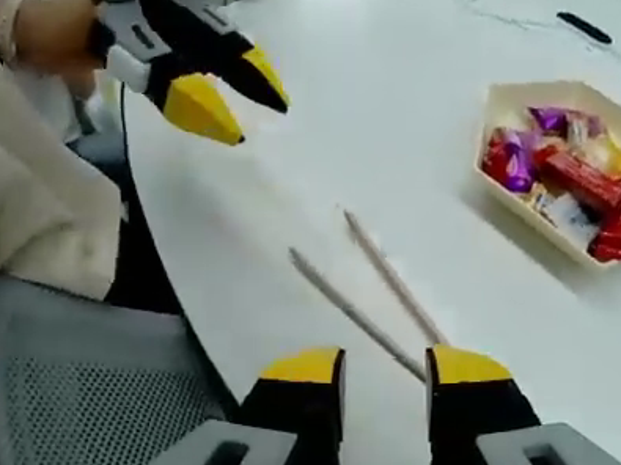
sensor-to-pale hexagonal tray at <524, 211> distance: 191 mm
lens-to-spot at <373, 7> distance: 472 mm
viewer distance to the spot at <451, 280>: 205 mm
